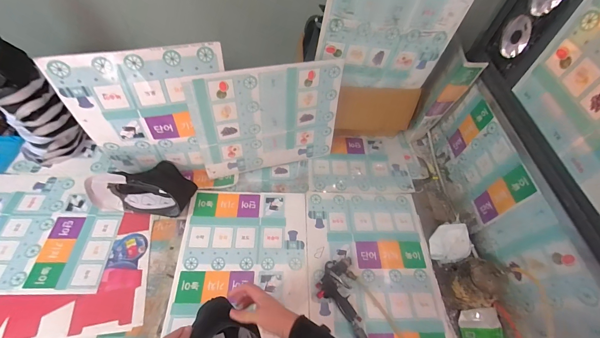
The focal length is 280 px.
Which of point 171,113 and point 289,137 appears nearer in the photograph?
point 171,113

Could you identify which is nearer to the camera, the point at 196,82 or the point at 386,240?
the point at 196,82

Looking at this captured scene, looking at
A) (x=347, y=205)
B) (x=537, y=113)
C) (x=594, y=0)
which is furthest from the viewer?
(x=347, y=205)

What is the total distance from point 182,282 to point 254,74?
63.1 centimetres

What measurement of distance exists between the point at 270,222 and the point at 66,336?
2.002 feet

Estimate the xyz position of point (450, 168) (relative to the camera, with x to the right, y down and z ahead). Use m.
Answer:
(0.567, -0.003, 1.051)

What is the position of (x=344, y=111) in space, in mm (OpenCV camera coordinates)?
(166, -214, 1038)

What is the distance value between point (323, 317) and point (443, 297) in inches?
14.89

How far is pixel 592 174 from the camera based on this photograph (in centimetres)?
59.3

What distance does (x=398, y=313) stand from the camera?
803 mm

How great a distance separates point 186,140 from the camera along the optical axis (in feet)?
2.817

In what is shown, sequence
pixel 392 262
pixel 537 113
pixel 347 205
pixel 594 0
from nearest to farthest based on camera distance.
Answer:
pixel 594 0, pixel 537 113, pixel 392 262, pixel 347 205

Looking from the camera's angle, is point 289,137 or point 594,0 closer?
point 594,0

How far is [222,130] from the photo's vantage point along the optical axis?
86.8cm

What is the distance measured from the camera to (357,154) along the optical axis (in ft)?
3.715

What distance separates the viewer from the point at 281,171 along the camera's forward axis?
1.058m

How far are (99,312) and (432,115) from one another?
1235 millimetres

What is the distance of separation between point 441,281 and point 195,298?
0.743 metres

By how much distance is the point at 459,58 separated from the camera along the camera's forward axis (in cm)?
92.4

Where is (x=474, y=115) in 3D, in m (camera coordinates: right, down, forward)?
(0.597, -0.182, 0.950)

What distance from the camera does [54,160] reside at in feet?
3.290

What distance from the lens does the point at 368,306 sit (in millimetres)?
803

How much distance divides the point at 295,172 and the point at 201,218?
37.2 centimetres
